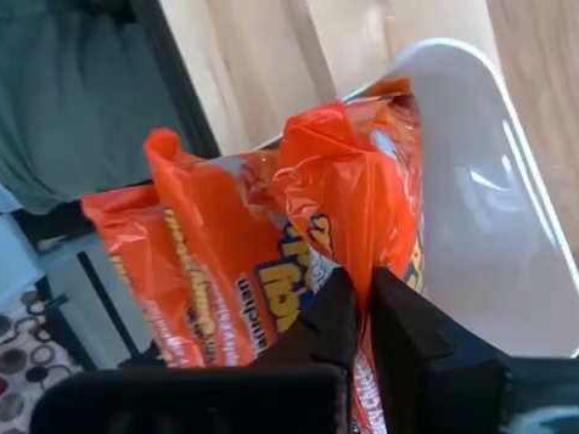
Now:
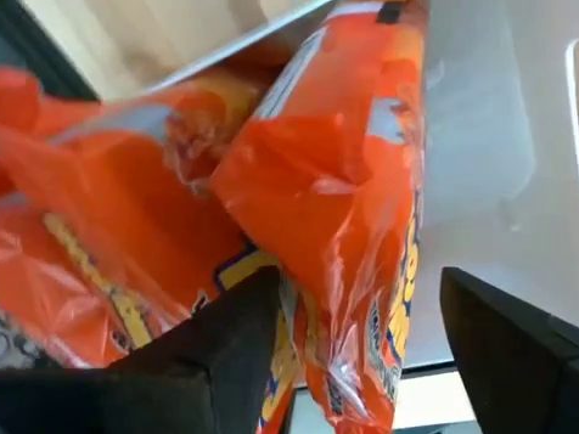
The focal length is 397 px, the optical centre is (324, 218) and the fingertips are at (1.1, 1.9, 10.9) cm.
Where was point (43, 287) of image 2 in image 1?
[153, 264]
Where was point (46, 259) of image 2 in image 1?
[160, 250]
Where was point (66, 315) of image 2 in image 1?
[161, 286]
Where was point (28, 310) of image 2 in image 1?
[141, 277]
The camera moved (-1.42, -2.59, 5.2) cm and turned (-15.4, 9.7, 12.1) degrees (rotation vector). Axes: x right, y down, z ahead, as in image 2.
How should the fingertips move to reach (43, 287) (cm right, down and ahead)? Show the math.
Same point in image 1: (153, 264)
Lens distortion: small
Corrected for the turn = (153, 264) rotated by (15.4, -9.7, -12.1) degrees = (72, 202)
Shift in y = 202 − 287 = -85 px
Pixels from centre = 202 − 218 = -16 px
Depth = (focal length × move down − pixels from centre × move ahead) ÷ shift = (397 × (-2.59) − (-16) × 5.2) ÷ (-85) = (-1028.23 − (-83.2)) ÷ (-85) = -945.03 ÷ (-85) = 11.1 cm
Right of the camera ≈ -8.0 cm
Down from the camera ≈ 2.0 cm
Offset = (right, down, depth) − fingertips = (-8.0, 2.0, 11.1) − (1.1, 1.9, 10.9) = (-9.1, 0.1, 0.2) cm
If I closed now, would that point be between the fingertips? no
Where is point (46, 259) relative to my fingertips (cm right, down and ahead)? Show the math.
Same point in image 1: (160, 250)
Lens distortion: small
Corrected for the turn = (160, 250) rotated by (15.4, -9.7, -12.1) degrees = (74, 186)
Shift in y = 186 − 259 = -73 px
Pixels from centre = 186 − 218 = -32 px
Depth = (focal length × move down − pixels from centre × move ahead) ÷ shift = (397 × (-2.59) − (-32) × 5.2) ÷ (-73) = (-1028.23 − (-166.4)) ÷ (-73) = -861.83 ÷ (-73) = 11.8 cm
Right of the camera = (x − centre x) × depth ÷ focal length = (46 − 324) × 11.8 ÷ 397 = -8.3 cm
Down from the camera = (y − centre y) × depth ÷ focal length = (259 − 218) × 11.8 ÷ 397 = 1.2 cm
Offset = (right, down, depth) − fingertips = (-8.3, 1.2, 11.8) − (1.1, 1.9, 10.9) = (-9.4, -0.7, 0.9) cm
If I closed now, would that point be between the fingertips? no
